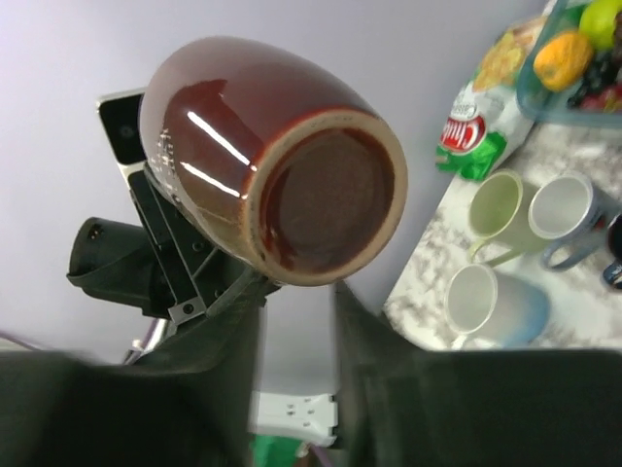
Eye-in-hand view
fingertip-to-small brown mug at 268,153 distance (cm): 7
